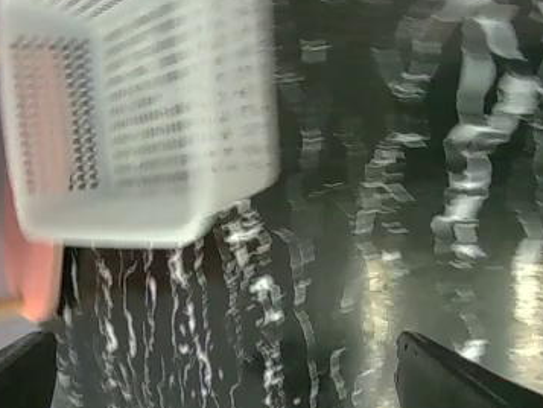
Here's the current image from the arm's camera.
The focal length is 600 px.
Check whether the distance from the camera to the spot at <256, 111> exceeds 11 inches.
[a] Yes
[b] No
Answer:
a
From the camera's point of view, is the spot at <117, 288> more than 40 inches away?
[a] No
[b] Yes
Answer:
a
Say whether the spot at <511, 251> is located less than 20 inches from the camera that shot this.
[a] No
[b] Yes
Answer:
b
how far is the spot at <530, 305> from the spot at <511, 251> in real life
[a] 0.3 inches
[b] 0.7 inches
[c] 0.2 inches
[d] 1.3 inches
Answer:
d
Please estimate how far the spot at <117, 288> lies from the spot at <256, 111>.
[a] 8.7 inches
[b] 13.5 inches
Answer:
b
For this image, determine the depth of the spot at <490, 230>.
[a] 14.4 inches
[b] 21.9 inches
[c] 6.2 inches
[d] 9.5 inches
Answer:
a
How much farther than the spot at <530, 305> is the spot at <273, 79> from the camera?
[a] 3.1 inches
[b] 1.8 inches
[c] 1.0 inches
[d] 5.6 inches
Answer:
d
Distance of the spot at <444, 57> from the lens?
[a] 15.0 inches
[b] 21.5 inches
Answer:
a
